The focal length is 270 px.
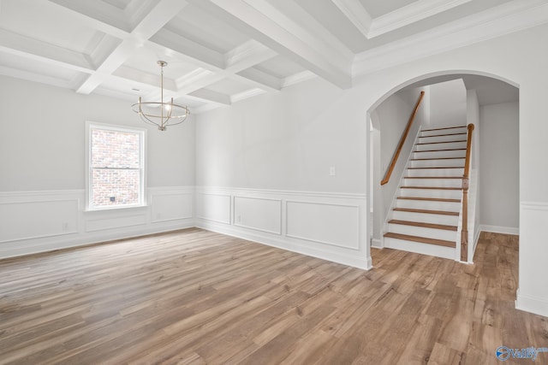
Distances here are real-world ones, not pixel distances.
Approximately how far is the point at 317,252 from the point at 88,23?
145 inches

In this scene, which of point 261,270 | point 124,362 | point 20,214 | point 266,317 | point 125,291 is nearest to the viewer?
point 124,362

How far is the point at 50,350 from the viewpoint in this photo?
5.96ft

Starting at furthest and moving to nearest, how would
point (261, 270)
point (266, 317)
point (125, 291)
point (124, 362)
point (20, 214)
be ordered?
point (20, 214), point (261, 270), point (125, 291), point (266, 317), point (124, 362)

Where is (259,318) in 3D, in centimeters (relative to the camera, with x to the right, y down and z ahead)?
(-12, 113, 222)

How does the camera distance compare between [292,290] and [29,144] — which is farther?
[29,144]

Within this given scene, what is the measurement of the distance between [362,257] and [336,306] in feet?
3.79

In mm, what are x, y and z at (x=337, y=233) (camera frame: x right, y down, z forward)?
(875, 705, 3660)

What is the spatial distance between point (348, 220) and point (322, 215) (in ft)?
1.35

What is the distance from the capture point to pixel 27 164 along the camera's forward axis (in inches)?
158

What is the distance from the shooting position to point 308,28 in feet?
8.56

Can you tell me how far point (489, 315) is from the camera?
224 cm

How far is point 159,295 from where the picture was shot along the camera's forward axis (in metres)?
2.64

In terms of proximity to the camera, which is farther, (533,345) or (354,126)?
(354,126)

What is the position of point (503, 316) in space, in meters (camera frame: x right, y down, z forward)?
(1.91, 1.12, 2.22)

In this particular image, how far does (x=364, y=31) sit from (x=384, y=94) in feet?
2.55

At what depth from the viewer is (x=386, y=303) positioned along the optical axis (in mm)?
2457

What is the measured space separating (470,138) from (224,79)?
4.14m

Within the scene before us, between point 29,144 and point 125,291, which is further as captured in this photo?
point 29,144

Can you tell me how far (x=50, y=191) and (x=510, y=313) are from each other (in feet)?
19.5

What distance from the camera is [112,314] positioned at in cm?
229

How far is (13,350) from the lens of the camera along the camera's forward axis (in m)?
1.82

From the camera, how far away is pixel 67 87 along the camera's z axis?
4.32 metres
